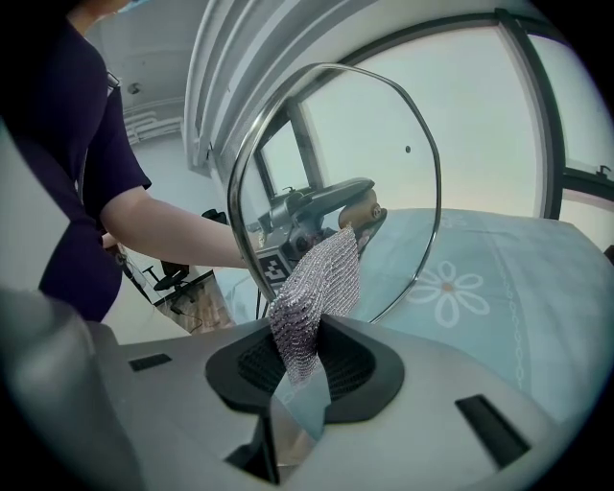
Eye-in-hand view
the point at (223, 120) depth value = 122.4 centimetres.
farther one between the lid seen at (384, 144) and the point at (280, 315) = The lid seen at (384, 144).
